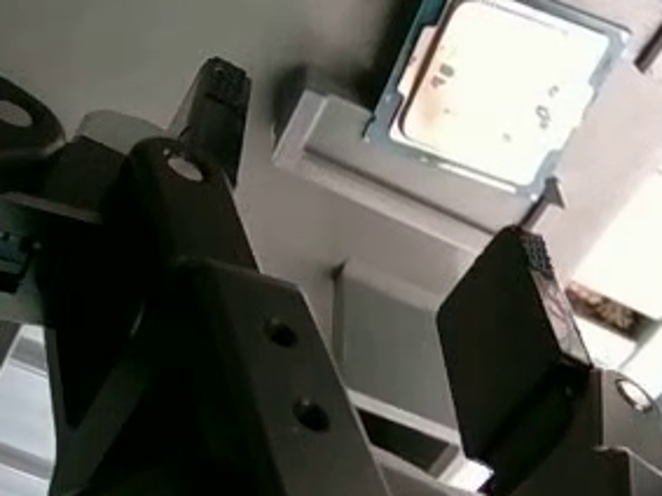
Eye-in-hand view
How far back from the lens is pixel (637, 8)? 7 inches
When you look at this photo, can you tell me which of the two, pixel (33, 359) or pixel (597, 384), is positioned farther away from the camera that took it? Pixel (33, 359)
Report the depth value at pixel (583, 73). 7 inches
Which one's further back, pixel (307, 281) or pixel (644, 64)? Pixel (307, 281)
